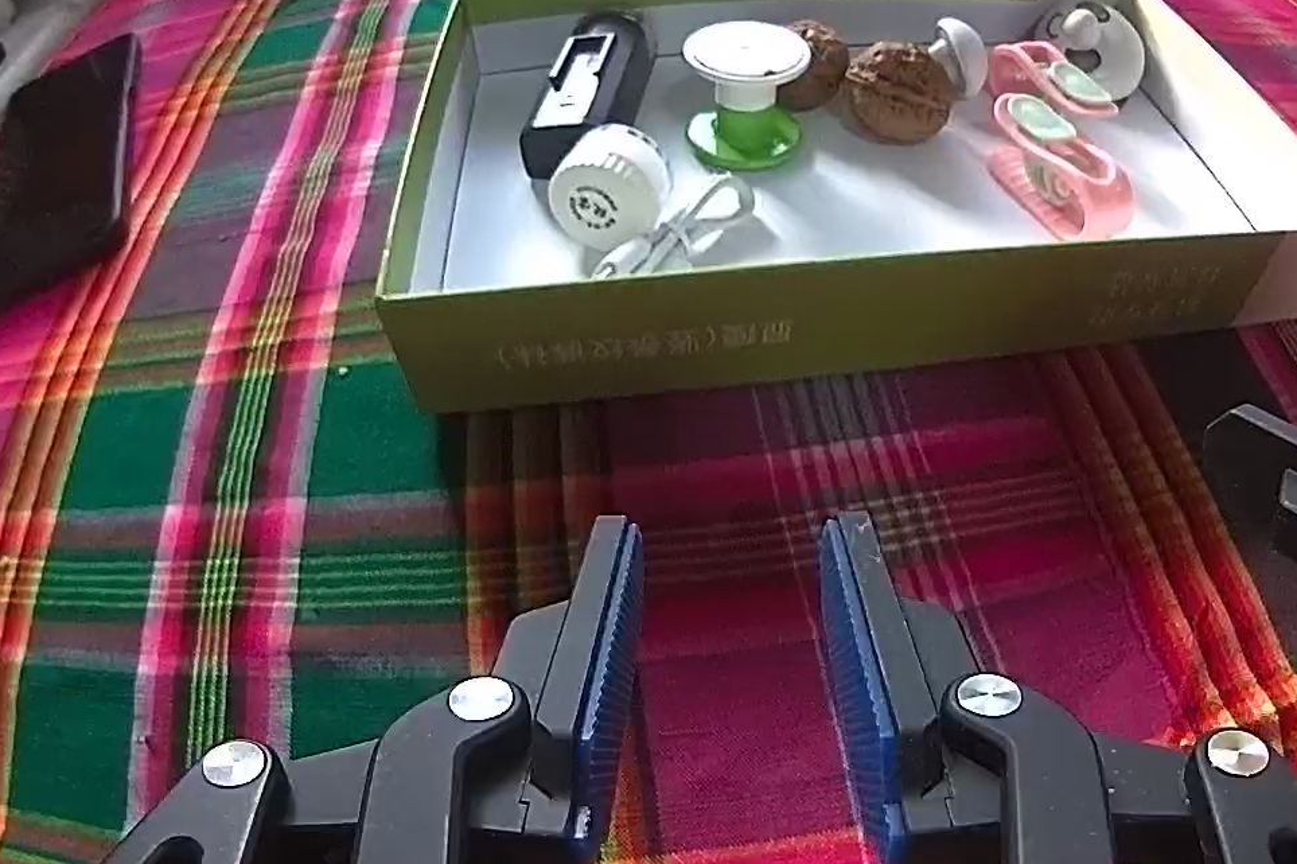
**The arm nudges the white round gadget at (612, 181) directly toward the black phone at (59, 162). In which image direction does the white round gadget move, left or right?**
Left

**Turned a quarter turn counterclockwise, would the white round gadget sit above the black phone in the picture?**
Yes

